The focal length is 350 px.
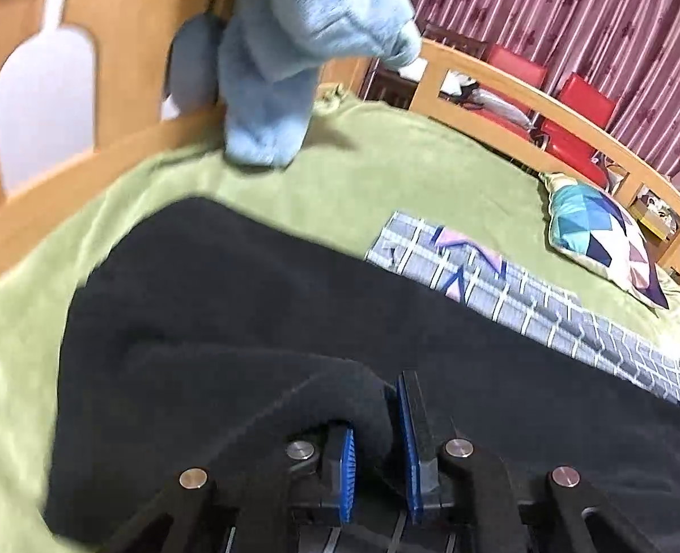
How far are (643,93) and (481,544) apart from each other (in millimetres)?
2558

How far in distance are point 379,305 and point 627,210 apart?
3.041 feet

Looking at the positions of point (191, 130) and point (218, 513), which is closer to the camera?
point (218, 513)

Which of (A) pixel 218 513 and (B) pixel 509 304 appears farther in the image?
(B) pixel 509 304

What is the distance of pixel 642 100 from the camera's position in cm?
135.7

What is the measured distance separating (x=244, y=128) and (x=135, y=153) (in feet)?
0.539

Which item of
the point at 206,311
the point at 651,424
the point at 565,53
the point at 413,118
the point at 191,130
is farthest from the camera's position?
the point at 565,53

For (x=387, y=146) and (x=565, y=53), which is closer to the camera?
(x=387, y=146)

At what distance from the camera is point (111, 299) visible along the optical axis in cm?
23.1

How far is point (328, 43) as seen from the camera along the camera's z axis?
1.276 feet

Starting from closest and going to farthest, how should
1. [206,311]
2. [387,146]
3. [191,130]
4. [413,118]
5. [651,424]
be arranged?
[206,311]
[651,424]
[191,130]
[387,146]
[413,118]

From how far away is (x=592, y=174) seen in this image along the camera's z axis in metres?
1.380

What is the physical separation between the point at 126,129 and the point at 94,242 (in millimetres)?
165

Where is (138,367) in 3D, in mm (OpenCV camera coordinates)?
(-143, 61, 210)

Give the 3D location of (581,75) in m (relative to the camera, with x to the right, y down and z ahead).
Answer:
(1.411, -1.261, 1.482)

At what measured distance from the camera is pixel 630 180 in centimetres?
70.2

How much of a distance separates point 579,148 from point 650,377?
1.805 m

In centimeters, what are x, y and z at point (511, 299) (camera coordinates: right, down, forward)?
(21.3, 2.7, 39.8)

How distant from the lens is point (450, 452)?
0.073 m

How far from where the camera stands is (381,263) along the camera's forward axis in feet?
1.316

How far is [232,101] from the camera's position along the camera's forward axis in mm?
468

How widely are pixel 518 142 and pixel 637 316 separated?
1.828 ft

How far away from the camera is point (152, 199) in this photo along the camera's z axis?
1.232 feet
